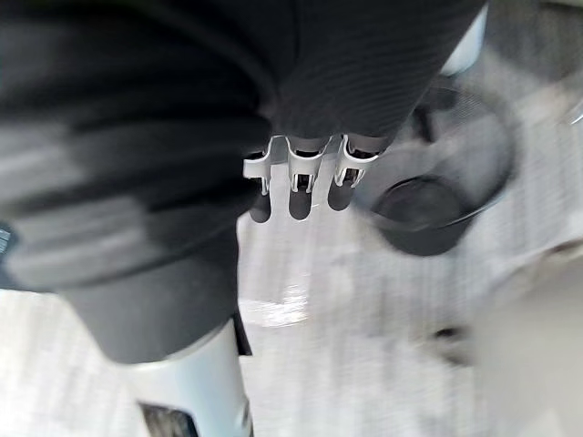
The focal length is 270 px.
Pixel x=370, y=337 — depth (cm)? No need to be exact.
55 cm, roughly.
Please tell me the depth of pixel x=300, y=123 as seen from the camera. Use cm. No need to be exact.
The depth is 8 cm.
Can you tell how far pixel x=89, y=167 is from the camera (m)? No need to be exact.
About 0.04 m from the camera.
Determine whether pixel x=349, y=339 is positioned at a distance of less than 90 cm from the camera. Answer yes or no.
yes
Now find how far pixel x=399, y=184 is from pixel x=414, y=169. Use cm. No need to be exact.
The distance is about 5 cm.
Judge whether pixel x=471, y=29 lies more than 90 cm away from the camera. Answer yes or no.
no
